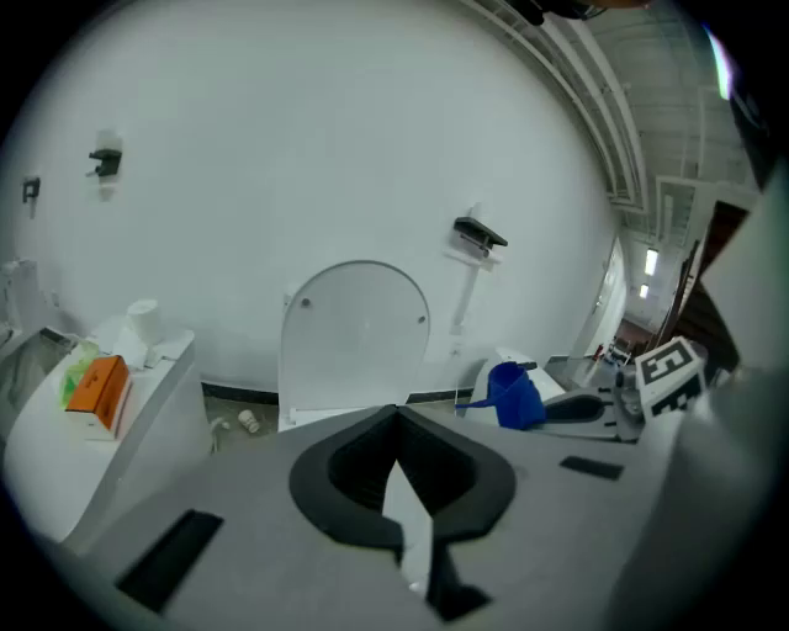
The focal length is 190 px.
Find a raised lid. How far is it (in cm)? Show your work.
Pixel: (354, 337)
Edge pixels: (282, 335), (428, 335)
Apparent span = 428 - 282 = 146 px
Actual span ≈ 34.1 cm
Distance from the camera = focal length * actual span / apparent span = 190 * 34.1 / 146 = 44.4 cm
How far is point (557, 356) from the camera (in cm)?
182.1
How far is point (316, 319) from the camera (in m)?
0.358
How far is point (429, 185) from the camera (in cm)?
66.2
